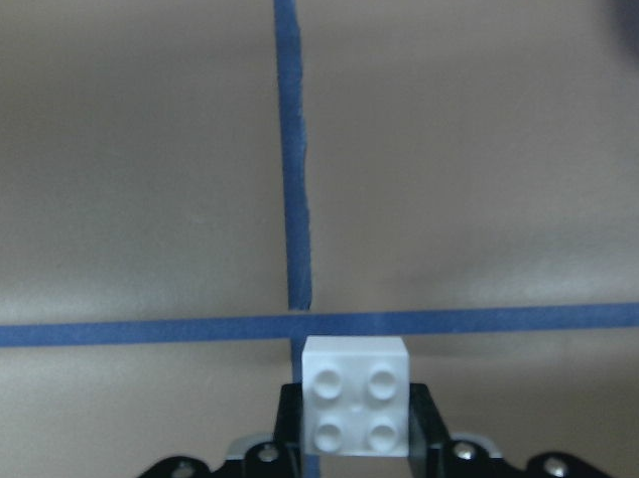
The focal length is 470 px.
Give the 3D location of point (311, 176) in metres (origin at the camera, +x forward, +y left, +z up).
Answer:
(0.196, 0.003, 0.026)

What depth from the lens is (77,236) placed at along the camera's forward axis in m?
0.21

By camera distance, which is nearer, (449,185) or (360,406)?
(360,406)

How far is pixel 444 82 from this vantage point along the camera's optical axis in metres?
0.19

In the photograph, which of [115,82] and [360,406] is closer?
[360,406]

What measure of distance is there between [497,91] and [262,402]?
0.16m

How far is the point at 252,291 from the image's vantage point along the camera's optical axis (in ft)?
0.66

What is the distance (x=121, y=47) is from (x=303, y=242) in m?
0.11

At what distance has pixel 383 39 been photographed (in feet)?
0.62

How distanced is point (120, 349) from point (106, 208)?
0.206 ft

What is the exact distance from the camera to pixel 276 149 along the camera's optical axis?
0.645 feet

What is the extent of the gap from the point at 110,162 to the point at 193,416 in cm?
11.8

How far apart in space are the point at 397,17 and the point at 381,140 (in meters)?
0.05

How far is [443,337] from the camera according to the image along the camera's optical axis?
0.20 meters

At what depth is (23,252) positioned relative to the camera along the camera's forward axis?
21.0 centimetres

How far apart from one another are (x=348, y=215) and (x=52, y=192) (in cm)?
13.1

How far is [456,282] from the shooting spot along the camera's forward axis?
0.19 meters

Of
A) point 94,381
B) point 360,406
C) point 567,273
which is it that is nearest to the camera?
point 360,406

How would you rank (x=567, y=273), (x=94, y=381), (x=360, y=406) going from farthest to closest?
(x=94, y=381), (x=567, y=273), (x=360, y=406)

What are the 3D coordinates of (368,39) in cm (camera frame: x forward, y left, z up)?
(19.0, -2.0, 8.1)

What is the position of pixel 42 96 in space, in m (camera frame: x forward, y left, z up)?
(0.204, 0.121, 0.062)

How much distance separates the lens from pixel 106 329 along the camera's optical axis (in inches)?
8.20
